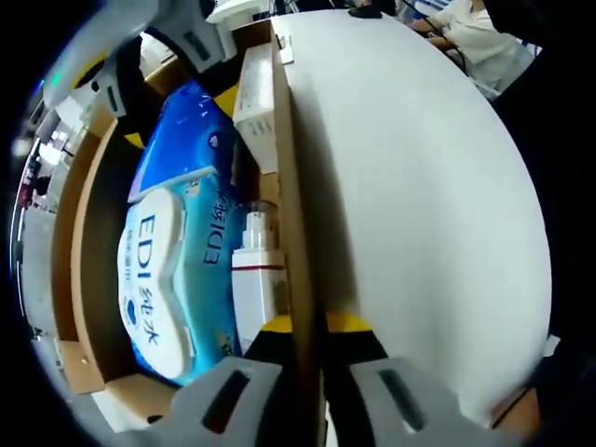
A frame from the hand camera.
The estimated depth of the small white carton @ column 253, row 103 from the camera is 3.7 in.
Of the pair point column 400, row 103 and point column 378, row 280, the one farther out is point column 400, row 103.
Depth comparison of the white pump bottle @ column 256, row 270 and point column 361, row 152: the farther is point column 361, row 152.
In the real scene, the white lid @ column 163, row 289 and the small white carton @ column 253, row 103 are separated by 4.4 in, point to point.
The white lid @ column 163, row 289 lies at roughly 3.0 in from the camera.
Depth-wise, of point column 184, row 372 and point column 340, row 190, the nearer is point column 184, row 372.
